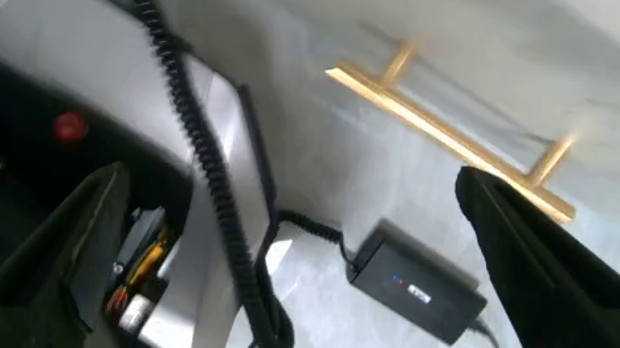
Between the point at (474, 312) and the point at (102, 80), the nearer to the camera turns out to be the point at (102, 80).
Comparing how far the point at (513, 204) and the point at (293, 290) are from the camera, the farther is the point at (293, 290).
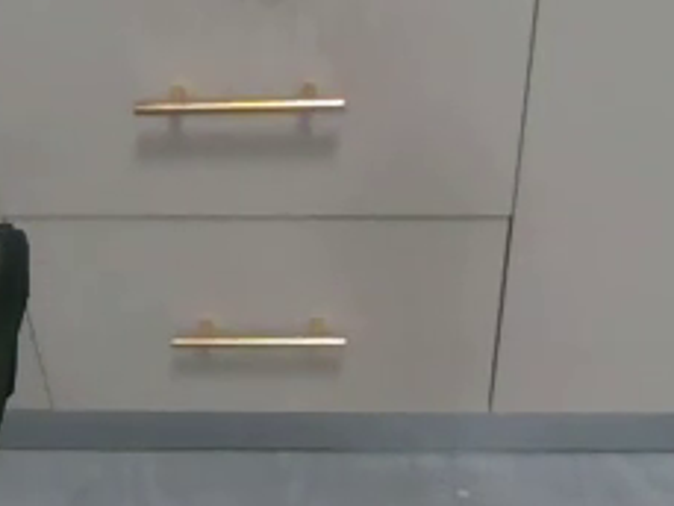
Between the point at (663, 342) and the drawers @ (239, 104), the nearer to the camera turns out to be the drawers @ (239, 104).
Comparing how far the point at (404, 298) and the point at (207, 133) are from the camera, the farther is the point at (404, 298).
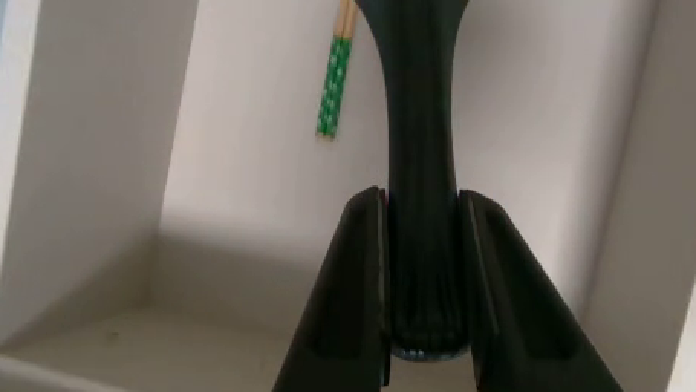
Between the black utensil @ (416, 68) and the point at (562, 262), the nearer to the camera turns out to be the black utensil @ (416, 68).
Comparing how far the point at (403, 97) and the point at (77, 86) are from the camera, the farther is the point at (77, 86).
